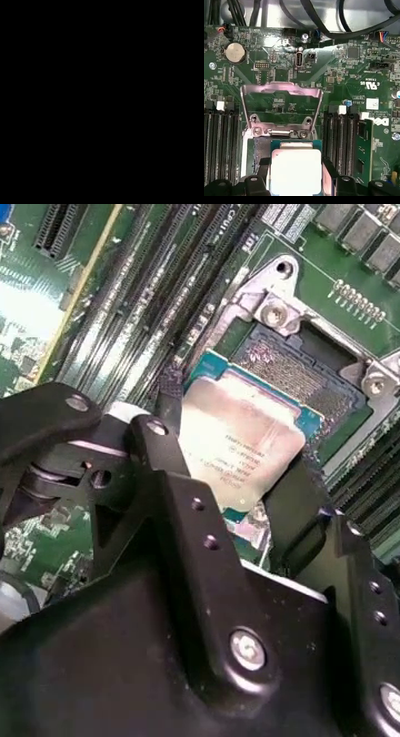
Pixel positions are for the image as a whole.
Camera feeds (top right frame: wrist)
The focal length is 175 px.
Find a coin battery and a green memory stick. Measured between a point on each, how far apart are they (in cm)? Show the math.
Coin battery: at (235, 52), depth ≈ 17.6 cm
Green memory stick: at (363, 152), depth ≈ 15.8 cm
Gap in the image plane ≈ 15.5 cm
Depth gap = 17.6 - 15.8 = 1.8 cm
Straight-line distance = sqrt(gap in the image plane^2 + depth gap^2) = sqrt(15.5^2 + 1.8^2) = 15.6 cm
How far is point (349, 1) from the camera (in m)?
0.199
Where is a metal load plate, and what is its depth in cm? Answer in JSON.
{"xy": [282, 101], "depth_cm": 18.1}
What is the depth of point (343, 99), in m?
0.182
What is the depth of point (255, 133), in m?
0.174
